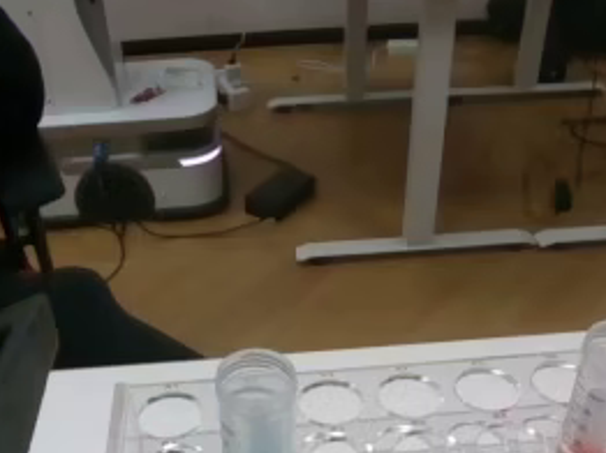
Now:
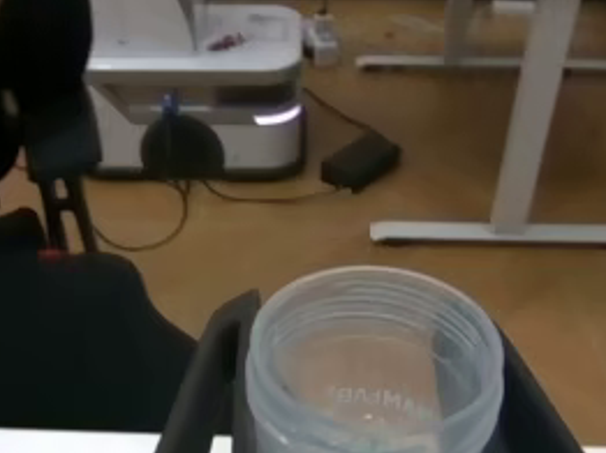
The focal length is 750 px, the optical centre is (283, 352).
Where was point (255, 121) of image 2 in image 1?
[180, 164]
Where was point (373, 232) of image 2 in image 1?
[298, 254]
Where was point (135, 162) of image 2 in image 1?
[72, 211]
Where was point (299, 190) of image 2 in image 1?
[226, 223]
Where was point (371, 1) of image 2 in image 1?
[275, 48]
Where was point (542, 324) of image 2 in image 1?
[457, 320]
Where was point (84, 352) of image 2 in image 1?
[69, 345]
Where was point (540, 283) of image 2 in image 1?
[451, 285]
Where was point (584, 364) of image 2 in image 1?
hidden
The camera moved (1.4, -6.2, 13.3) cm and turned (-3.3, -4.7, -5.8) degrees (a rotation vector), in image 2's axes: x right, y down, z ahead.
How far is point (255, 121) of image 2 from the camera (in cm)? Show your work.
Match in image 1: (180, 164)
Lens distortion: small
Without the rotation = (180, 164) rotated by (3.3, 4.7, 5.8) degrees = (263, 112)
Disparity in y = 112 - 121 = -9 px, too small to triangulate
Estimated depth ≈ 175.6 cm
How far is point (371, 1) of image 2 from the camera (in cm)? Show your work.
Match in image 1: (275, 48)
Lens distortion: small
Without the rotation = (275, 48) rotated by (3.3, 4.7, 5.8) degrees = (371, -1)
Disparity in y = -1 - 1 = -2 px, too small to triangulate
Estimated depth ≈ 287.9 cm
